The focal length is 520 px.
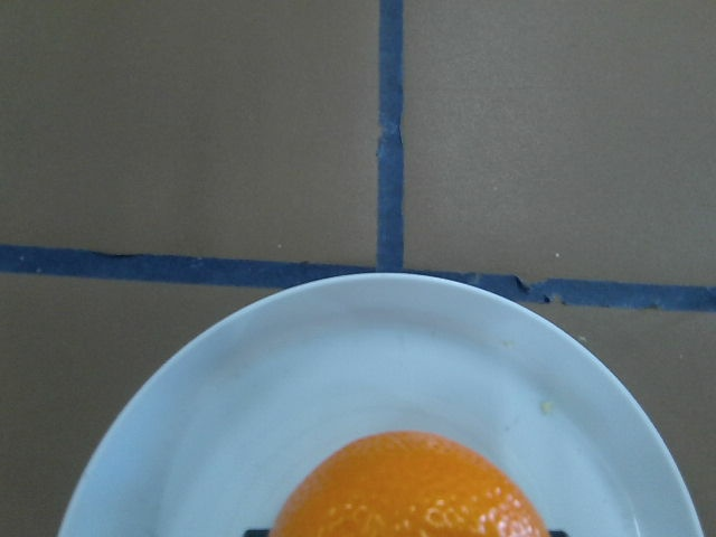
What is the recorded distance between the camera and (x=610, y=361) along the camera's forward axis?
18.3cm

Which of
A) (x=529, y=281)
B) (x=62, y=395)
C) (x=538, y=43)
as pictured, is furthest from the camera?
(x=538, y=43)

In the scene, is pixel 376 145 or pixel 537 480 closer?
pixel 537 480

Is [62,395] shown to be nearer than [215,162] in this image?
Yes

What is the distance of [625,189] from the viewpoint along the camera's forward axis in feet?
0.66

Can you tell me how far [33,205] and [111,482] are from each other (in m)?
0.10

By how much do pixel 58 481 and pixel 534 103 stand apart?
0.706ft

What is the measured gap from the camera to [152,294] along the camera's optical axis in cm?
17.7

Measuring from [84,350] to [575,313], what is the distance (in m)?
0.17

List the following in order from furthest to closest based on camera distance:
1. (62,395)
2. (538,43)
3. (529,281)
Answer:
(538,43), (529,281), (62,395)

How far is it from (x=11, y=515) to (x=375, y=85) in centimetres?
19.1

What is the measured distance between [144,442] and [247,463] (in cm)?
3.2

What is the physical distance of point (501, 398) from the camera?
173 mm

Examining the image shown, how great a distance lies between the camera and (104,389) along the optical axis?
0.551ft

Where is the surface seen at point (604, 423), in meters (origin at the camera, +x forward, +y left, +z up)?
(0.166, -0.079, -0.050)

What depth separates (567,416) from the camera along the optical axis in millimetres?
171

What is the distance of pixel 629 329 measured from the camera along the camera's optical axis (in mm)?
186

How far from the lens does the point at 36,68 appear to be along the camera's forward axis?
0.19m

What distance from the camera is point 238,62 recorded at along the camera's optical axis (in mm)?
201

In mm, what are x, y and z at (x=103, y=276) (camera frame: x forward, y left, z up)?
(177, 88, -3)

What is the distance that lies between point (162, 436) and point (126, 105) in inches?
4.76

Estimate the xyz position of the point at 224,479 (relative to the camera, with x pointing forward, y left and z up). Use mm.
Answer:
(162, 42, -67)

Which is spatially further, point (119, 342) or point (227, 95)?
point (227, 95)
